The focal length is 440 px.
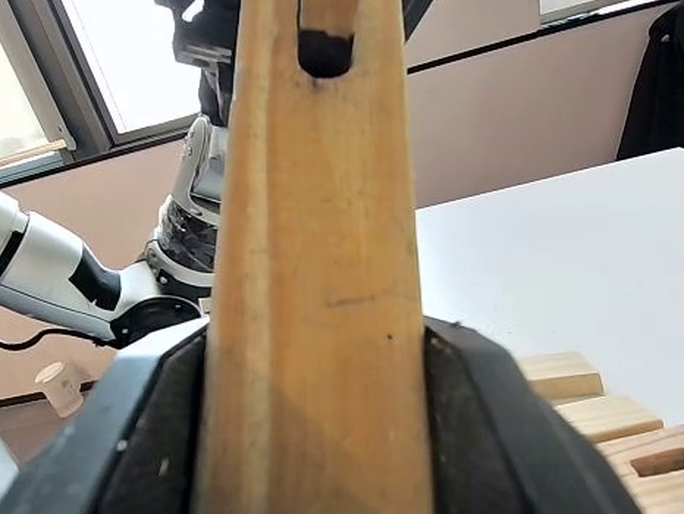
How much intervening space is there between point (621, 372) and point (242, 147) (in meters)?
0.374

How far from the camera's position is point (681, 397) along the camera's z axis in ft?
1.051

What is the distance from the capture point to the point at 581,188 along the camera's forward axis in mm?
751

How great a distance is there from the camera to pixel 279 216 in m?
0.092

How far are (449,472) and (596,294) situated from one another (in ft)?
1.513

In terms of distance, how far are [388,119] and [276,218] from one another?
3.5 centimetres

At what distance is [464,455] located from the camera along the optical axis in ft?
0.219

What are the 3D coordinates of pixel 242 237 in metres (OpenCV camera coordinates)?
(-0.020, -0.004, 0.090)

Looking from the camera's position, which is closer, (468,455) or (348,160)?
(468,455)

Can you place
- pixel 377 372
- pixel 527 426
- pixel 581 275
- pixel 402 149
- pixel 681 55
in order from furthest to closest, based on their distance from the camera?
pixel 681 55
pixel 581 275
pixel 402 149
pixel 377 372
pixel 527 426

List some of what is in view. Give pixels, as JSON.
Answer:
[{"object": "plain beige wall", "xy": [530, 100]}]

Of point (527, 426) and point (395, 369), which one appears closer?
point (527, 426)

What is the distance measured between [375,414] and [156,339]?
0.141 feet

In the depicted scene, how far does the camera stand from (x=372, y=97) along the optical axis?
105 mm

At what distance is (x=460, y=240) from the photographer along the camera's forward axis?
2.229 ft

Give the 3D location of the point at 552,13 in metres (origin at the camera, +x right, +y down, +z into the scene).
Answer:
(0.622, -0.712, 1.425)

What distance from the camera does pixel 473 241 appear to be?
0.663 m

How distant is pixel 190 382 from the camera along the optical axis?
0.077 meters
